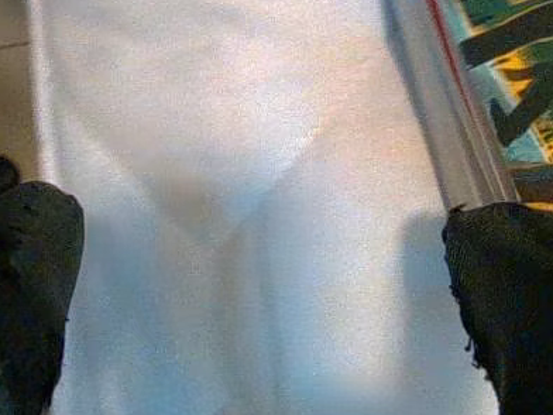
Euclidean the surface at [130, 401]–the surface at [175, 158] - 0.063 meters
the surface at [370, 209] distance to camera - 0.128 meters
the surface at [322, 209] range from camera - 0.129 meters
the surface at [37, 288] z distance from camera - 0.075 meters
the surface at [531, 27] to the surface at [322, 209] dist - 0.058 meters
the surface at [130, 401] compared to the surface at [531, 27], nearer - the surface at [531, 27]
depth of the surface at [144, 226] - 0.144 meters
